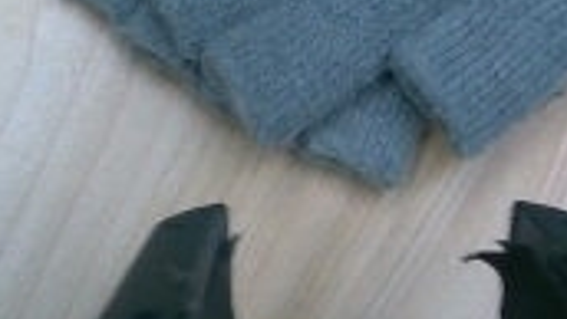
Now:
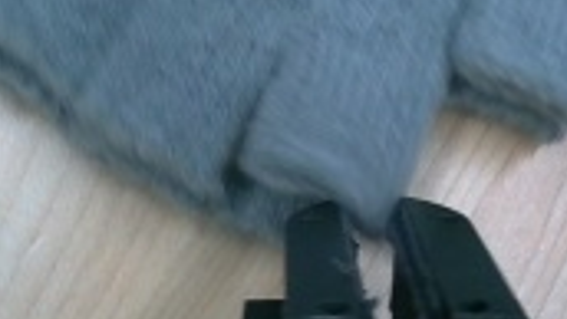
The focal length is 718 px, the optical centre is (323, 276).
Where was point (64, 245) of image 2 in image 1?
[189, 176]
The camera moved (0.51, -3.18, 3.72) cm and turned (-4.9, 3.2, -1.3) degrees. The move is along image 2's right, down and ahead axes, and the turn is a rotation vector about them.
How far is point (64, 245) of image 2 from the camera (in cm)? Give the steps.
Match in image 1: (189, 176)
Lens distortion: small
With the camera's turn undone = (189, 176) rotated by (4.9, -3.2, 1.3) degrees = (148, 107)
Shift in y = 107 - 245 = -138 px
Pixels from centre = 107 - 276 = -169 px
Depth = (focal length × move down - pixels from centre × move ahead) / shift = (718 × (-3.18) - (-169) × 3.72) / (-138) = (-2283.24 - (-628.68)) / (-138) = -1654.56 / (-138) = 12.0 cm
